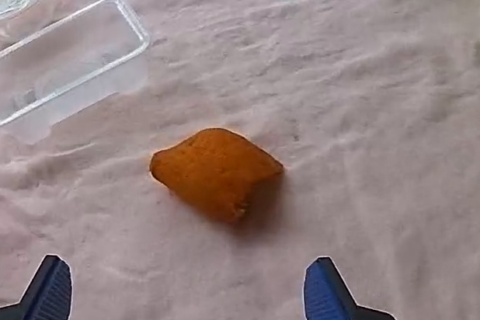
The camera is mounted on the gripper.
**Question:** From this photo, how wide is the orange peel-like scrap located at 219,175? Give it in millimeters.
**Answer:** 42mm

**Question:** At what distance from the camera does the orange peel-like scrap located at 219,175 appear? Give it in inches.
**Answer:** 7.0in

